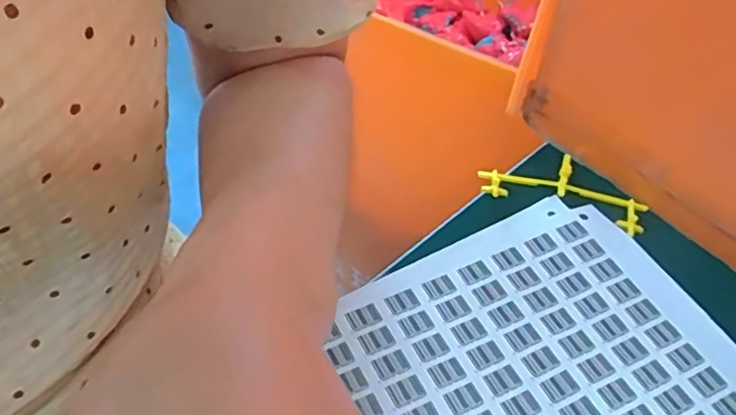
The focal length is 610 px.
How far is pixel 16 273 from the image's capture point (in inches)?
7.92

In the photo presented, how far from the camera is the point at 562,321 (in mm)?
281

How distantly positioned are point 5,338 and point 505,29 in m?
0.82

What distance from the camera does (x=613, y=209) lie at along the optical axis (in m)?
0.33

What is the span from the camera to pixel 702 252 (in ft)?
1.03

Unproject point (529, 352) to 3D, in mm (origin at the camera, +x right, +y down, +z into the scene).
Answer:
(71, 64, 270)

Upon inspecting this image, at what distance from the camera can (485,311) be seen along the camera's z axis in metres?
0.28

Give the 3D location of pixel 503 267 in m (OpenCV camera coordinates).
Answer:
(0.067, 0.029, 0.301)

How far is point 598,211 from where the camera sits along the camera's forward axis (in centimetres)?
32.9

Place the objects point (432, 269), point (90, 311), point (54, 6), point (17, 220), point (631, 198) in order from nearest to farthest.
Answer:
point (54, 6) < point (17, 220) < point (90, 311) < point (432, 269) < point (631, 198)

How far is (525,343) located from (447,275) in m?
0.05

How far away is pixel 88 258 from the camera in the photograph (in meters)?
0.22

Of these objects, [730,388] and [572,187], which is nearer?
[730,388]

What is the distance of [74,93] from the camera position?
16.3cm

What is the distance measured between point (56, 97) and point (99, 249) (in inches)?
3.15

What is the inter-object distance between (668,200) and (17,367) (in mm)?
308

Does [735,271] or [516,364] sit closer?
[516,364]

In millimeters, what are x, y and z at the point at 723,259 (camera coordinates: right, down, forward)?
(181, 26, 311)

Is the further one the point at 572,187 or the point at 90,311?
the point at 572,187

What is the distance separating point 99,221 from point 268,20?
0.331 ft

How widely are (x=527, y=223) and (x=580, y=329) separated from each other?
64 millimetres

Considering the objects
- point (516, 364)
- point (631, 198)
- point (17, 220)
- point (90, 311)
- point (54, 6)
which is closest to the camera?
point (54, 6)

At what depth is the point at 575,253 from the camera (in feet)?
1.01
